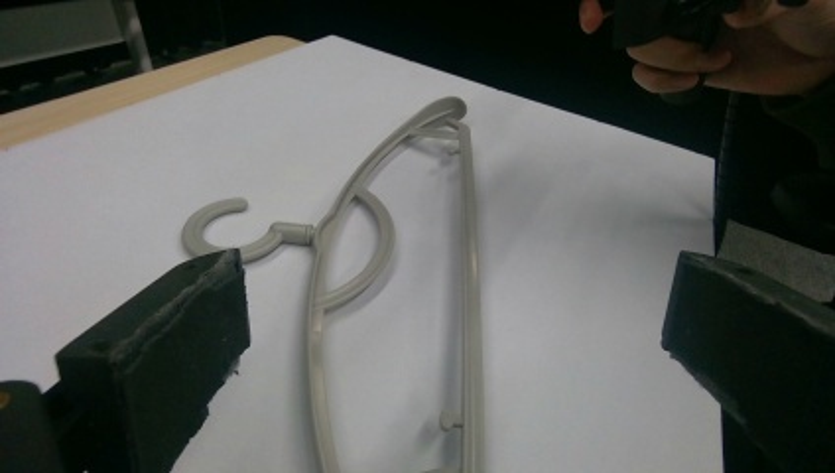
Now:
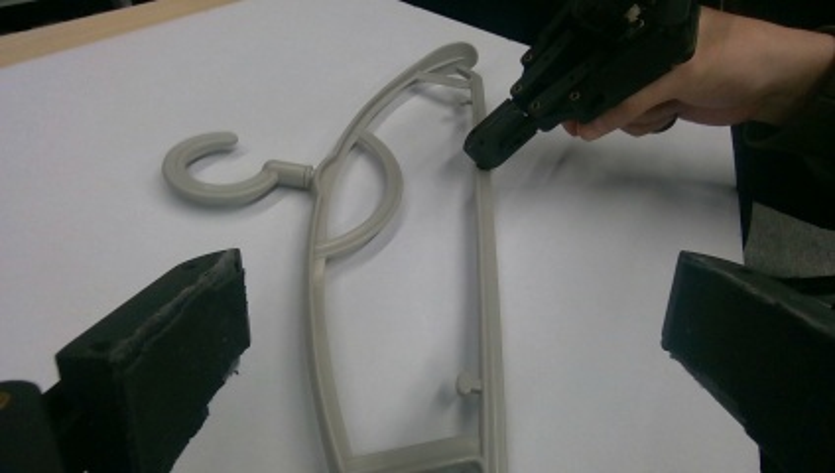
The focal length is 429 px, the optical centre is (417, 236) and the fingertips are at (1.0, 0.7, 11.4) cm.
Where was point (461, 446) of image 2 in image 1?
out of view
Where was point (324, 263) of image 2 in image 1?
[322, 315]
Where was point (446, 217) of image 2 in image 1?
[434, 264]
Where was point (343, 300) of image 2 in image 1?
[338, 348]
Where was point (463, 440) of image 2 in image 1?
[445, 470]
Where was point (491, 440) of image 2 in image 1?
[470, 469]
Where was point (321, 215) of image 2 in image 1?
[320, 270]
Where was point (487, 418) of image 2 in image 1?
[467, 450]
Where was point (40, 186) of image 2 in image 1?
[75, 251]
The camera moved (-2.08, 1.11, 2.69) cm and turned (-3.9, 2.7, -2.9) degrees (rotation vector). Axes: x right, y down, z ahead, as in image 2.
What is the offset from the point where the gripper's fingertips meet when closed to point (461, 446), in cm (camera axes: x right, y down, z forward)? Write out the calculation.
In image 1: out of view, so can't triangulate
Depth by eye ≈ 16.4 cm
Right of the camera = (x - centre x) · depth / focal length = (461 - 417) · 16.4 / 429 = 1.7 cm
Down from the camera = (y - centre y) · depth / focal length = (446 - 236) · 16.4 / 429 = 8.0 cm
From the fingertips = (right, down, depth) - fingertips = (1.7, 8.0, 16.4) - (1.0, 0.7, 11.4) = (0.7, 7.3, 5.0) cm
Is that point where the fingertips would close? no
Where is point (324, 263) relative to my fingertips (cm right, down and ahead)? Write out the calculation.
In image 1: (322, 315)
Lens distortion: small
With the camera's turn undone = (322, 315) rotated by (3.9, -2.7, 2.9) degrees = (298, 280)
Disparity in x = 298 - 324 = -26 px
Pixels from centre = 298 - 417 = -119 px
Depth = (focal length · move right - pixels from centre · move ahead) / disparity = (429 · (-2.08) - (-119) · 2.69) / (-26) = (-892.32 - (-320.11)) / (-26) = -572.21 / (-26) = 22.0 cm
Right of the camera = (x - centre x) · depth / focal length = (324 - 417) · 22.0 / 429 = -4.8 cm
Down from the camera = (y - centre y) · depth / focal length = (263 - 236) · 22.0 / 429 = 1.4 cm
From the fingertips = (right, down, depth) - fingertips = (-4.8, 1.4, 22.0) - (1.0, 0.7, 11.4) = (-5.8, 0.7, 10.6) cm
Is that point where the fingertips would close? no
